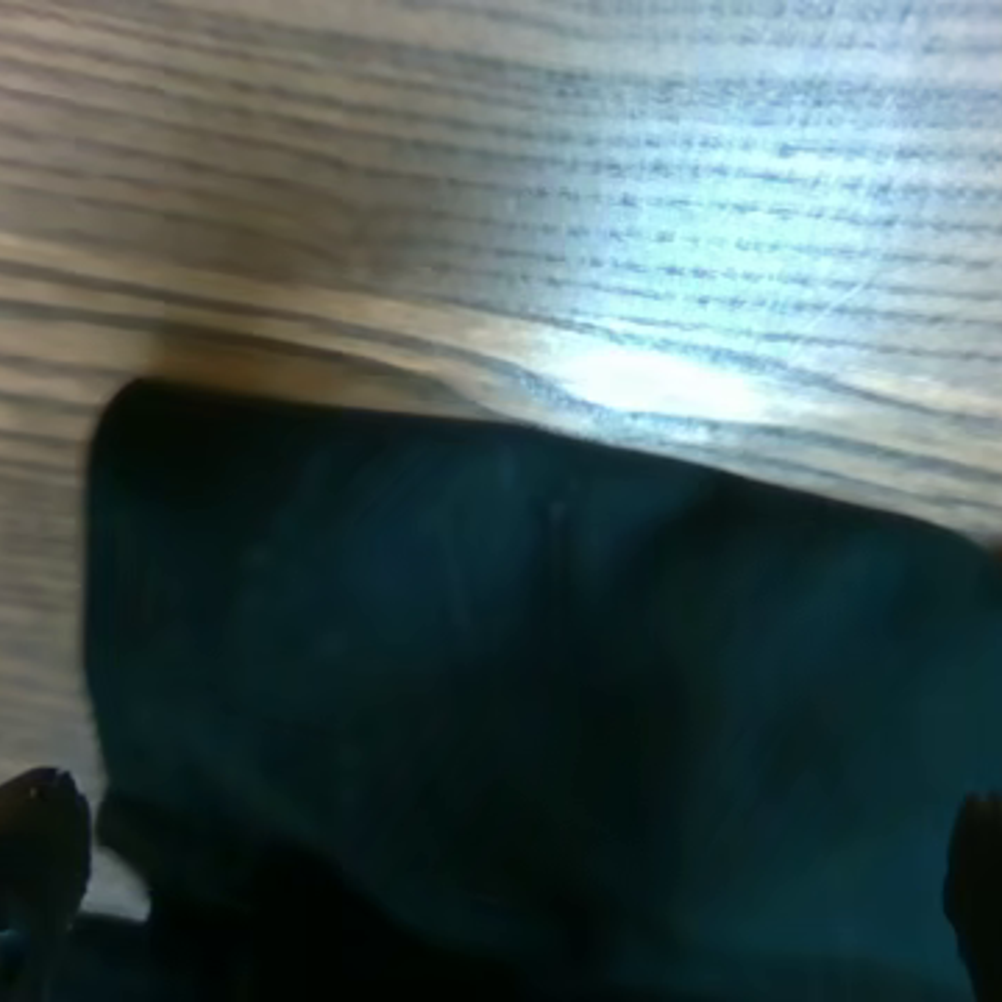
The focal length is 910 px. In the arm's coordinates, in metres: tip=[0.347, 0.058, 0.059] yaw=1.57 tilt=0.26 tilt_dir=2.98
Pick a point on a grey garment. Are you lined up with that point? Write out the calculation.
Grey garment: at (610, 691)
Going straight down, the gripper lands at: (501, 611)
Gap right in the picture ≈ 0.020 m
Gap up in the picture ≈ -0.016 m
Picture right, in the arm's axes = (cos(yaw), sin(yaw)) = (cos(1.57), sin(1.57)) = (0.001, 1.000)
Picture up, in the arm's axes = (-sin(yaw), cos(yaw)) = (-1.000, 0.001)
Move = gap right × picture right + gap up × picture up = 0.020 × (0.001, 1.000) + (-0.016) × (-1.000, 0.001) = (0.016, 0.020) m
New position = tip + move = (0.347, 0.058) + (0.016, 0.020) = (0.363, 0.078) m
Length of the move = √(0.016² + 0.020²) = 0.026 m
Lined up (within 0.02 m)? 0.026 ≥ 0.02, so no
